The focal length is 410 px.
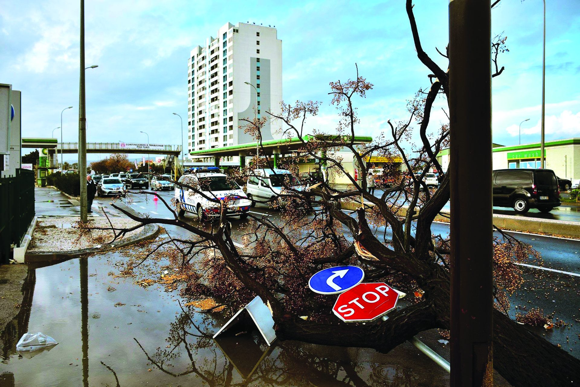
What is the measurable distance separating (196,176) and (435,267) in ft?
18.5

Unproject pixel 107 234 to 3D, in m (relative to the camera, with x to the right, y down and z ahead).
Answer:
(-4.93, 1.12, 11.04)

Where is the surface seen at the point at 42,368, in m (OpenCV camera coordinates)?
(-2.33, 1.65, 3.85)

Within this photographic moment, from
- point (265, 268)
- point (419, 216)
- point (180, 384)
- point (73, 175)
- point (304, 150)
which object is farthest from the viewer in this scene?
point (73, 175)

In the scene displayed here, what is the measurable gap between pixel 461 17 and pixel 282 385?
10.1ft

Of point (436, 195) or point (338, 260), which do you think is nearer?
point (436, 195)

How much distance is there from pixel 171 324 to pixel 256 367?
5.23 feet

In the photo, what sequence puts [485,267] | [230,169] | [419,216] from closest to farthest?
1. [485,267]
2. [419,216]
3. [230,169]

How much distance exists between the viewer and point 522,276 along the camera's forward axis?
688 centimetres

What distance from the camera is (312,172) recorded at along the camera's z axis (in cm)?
727

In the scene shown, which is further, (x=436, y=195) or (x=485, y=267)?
(x=436, y=195)

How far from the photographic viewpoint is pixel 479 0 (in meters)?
2.13

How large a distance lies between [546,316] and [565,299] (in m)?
0.93

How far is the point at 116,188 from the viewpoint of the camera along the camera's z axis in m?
30.8

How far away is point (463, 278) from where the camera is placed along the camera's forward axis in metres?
2.12

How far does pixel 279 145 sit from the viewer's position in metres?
8.30

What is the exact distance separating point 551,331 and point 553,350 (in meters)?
2.22

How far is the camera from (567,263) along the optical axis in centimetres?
785

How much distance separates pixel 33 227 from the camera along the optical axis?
1231 cm

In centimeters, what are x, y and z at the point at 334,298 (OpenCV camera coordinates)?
(57, 132, 516)

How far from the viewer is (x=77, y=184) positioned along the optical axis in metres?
29.4

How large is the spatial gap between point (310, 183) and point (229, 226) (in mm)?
2091

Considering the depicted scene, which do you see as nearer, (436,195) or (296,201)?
(436,195)
